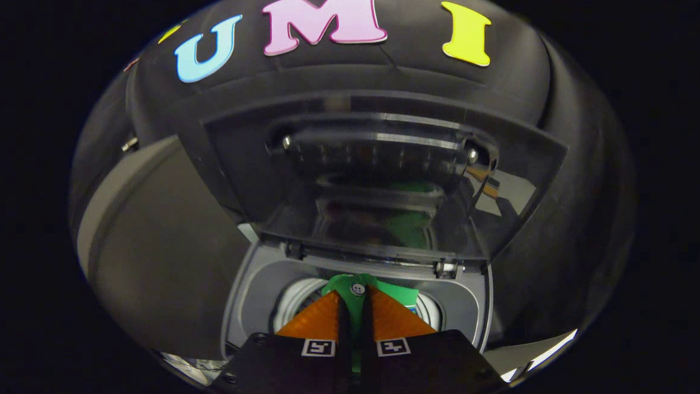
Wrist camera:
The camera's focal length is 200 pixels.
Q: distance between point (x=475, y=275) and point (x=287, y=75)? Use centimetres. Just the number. 69.5
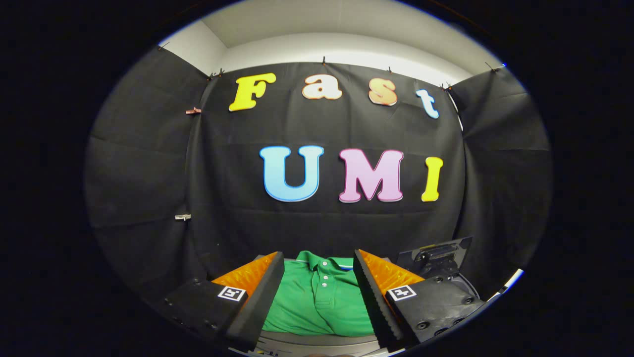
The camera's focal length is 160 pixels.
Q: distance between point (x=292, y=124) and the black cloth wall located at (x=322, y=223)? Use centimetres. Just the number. 62.6
